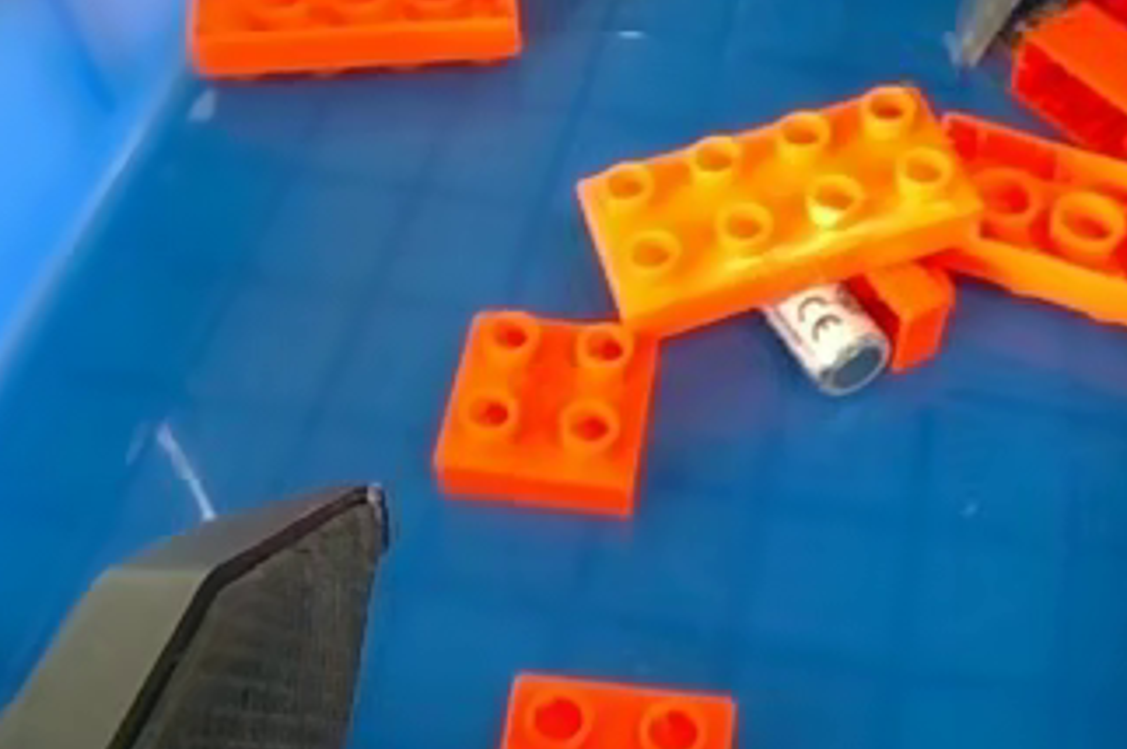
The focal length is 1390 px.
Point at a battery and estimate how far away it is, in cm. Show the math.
Pixel: (824, 337)
Endpoints: (802, 295), (865, 384)
Span in pixels = sqrt((865 - 802)^2 + (384 - 295)^2) = 109 px
Actual span ≈ 1.8 cm
Distance from the camera = focal length * actual span / span in pixels = 1390 * 1.8 / 109 = 23.0 cm
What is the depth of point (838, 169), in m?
0.229
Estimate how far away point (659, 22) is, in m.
0.275
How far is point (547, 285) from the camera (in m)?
0.237
